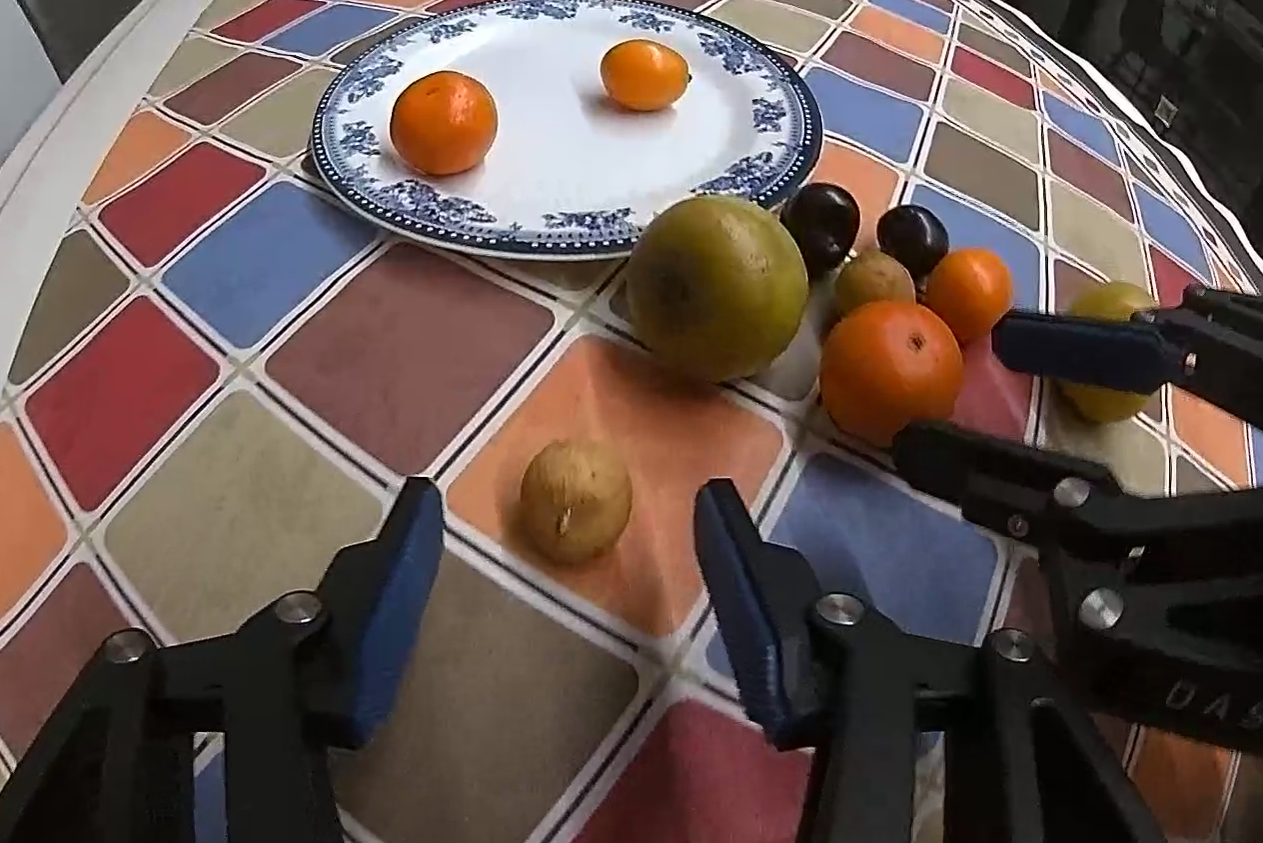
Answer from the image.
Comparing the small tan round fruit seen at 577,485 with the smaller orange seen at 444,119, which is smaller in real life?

small tan round fruit

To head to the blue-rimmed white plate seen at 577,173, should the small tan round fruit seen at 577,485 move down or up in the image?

up

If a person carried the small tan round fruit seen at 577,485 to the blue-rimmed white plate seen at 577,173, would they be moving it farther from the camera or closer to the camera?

farther

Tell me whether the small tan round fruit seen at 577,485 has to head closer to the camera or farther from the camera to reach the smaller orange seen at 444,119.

farther

